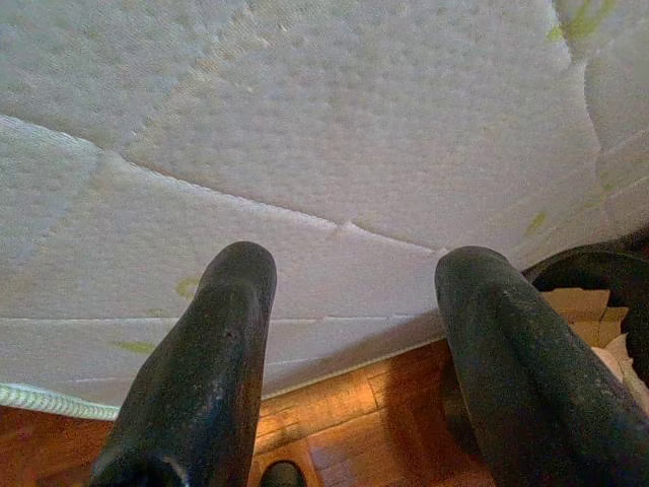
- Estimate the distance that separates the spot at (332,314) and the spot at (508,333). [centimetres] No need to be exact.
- 27 cm
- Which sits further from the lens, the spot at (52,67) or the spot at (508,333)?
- the spot at (52,67)
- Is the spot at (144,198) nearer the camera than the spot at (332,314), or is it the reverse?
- the spot at (144,198)
